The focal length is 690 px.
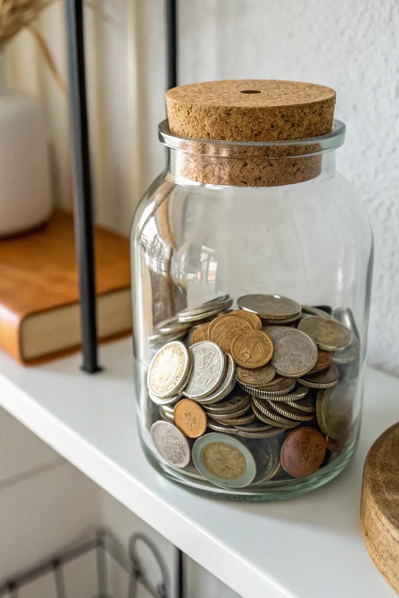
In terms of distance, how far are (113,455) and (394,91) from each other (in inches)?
10.8

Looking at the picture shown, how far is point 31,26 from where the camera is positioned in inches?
27.1

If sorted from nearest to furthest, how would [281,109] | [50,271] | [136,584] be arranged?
[281,109] < [50,271] < [136,584]

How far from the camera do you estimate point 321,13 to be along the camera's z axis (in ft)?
1.47

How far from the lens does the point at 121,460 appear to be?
399mm

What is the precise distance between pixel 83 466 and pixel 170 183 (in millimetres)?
179

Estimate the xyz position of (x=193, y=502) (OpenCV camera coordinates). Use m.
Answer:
(0.00, 0.11, 0.36)

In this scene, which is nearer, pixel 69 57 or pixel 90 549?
pixel 69 57

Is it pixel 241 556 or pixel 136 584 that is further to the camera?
pixel 136 584

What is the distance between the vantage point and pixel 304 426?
13.4 inches

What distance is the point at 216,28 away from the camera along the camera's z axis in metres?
0.53

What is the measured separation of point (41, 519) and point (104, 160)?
0.41 m

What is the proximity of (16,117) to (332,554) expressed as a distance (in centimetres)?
45

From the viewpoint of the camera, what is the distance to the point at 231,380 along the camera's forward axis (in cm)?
33

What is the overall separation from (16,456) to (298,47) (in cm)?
50

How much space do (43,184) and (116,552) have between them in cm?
48

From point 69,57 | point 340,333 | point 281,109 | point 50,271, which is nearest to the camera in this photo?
point 281,109

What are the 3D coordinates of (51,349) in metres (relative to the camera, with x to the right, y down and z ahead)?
(-0.11, 0.04, 0.52)

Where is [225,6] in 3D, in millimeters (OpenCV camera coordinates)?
(19, -215, 513)

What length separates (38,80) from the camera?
763mm

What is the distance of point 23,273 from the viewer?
1.89ft

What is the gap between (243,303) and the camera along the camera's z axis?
0.37 meters
